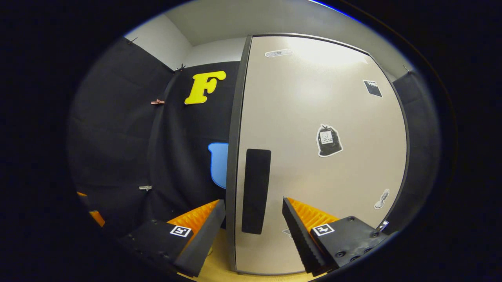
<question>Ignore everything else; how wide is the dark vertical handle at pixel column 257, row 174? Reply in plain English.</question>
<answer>The breadth of the dark vertical handle at pixel column 257, row 174 is about 30 mm.</answer>
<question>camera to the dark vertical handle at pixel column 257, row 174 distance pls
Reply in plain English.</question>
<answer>Looking through the camera, the dark vertical handle at pixel column 257, row 174 is about 151 mm away.</answer>
